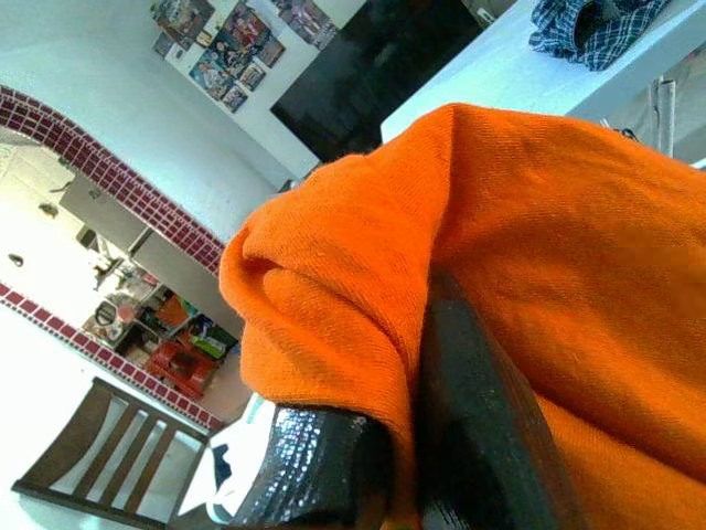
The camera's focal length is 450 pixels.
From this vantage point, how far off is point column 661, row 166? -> approximately 99 mm
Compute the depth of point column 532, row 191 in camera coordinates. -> approximately 97 mm
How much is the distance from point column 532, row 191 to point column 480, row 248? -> approximately 17 mm
